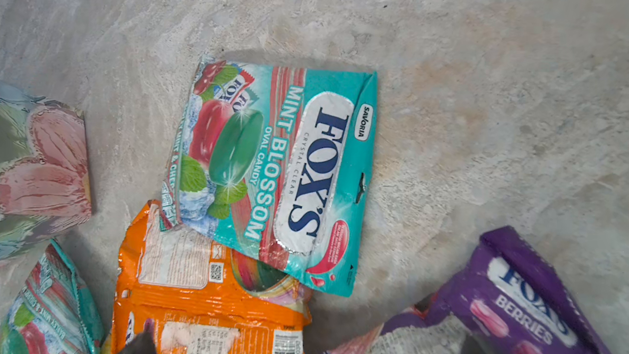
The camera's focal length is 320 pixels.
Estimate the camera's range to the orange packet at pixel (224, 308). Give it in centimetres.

20.9 cm

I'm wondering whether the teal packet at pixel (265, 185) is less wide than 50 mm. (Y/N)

N

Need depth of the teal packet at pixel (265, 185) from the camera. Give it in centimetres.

20.2 cm

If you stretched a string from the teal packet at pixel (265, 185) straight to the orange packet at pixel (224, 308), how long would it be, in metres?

0.080 m

